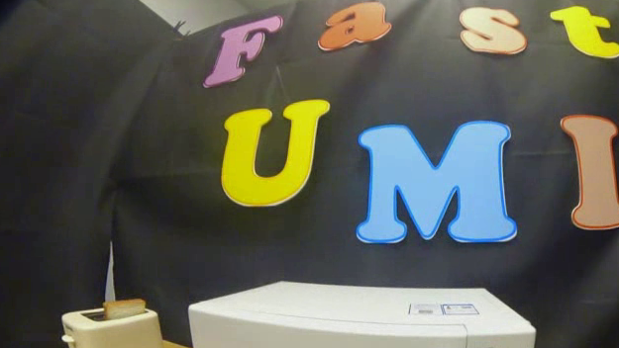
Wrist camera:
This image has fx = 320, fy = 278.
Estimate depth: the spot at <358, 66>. Looks like 837 millimetres.
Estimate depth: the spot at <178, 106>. Looks like 1055 millimetres.
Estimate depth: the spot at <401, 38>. Looks like 823 millimetres.
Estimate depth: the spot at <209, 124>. Looks like 958 millimetres.
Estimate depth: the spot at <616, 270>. Looks like 392 millimetres.
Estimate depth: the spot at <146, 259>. Looks like 895 millimetres.
